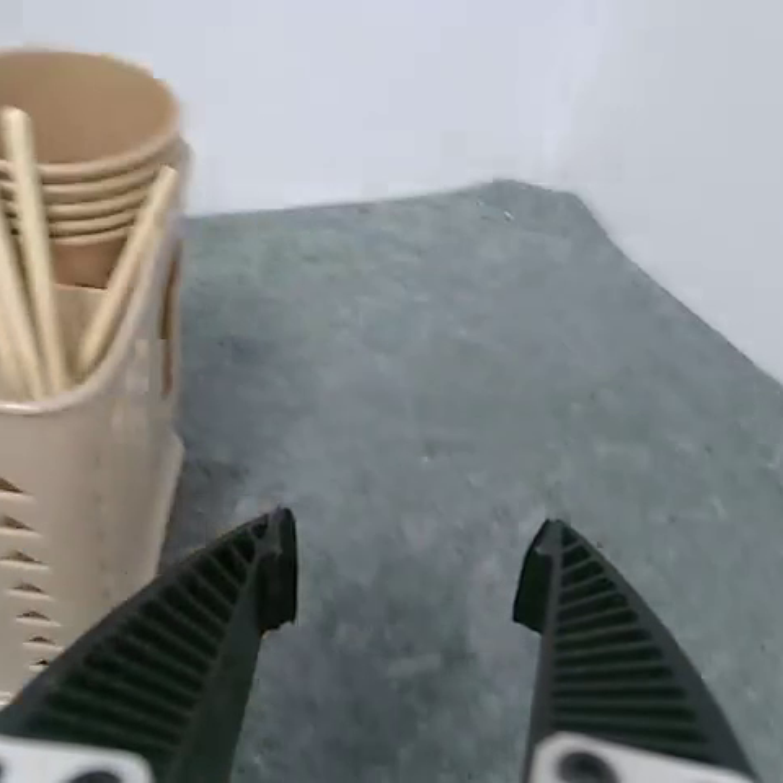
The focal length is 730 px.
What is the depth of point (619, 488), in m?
0.39
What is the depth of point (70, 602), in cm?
22.5
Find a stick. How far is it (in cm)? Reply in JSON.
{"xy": [152, 212], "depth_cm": 21.8}
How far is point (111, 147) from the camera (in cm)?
25.8
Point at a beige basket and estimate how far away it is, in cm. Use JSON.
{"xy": [12, 517], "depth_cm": 19.4}
